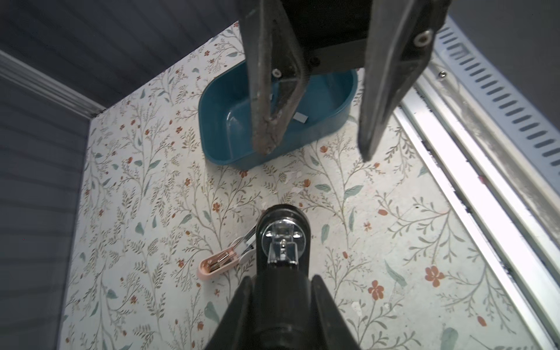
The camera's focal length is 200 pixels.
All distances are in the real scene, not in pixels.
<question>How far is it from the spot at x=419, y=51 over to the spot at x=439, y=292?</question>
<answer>roughly 237 millimetres</answer>
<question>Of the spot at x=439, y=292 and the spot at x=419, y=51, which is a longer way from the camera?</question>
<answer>the spot at x=439, y=292</answer>
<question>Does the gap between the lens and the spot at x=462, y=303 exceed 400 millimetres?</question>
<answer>no</answer>
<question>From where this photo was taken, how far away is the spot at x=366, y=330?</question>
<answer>roughly 227 millimetres</answer>
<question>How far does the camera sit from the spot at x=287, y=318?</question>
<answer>roughly 66 millimetres</answer>
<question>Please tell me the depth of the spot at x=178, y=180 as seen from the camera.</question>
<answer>roughly 398 millimetres</answer>
